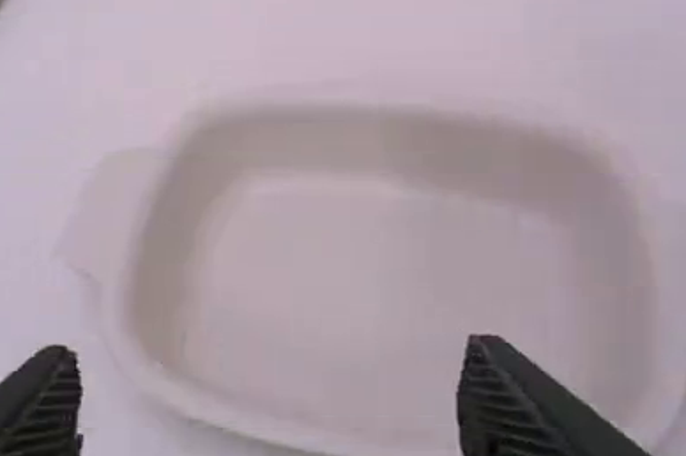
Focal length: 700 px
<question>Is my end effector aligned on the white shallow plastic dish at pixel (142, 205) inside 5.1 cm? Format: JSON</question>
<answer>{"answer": false}</answer>
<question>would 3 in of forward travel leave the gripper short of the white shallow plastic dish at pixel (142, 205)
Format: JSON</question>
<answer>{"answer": true}</answer>
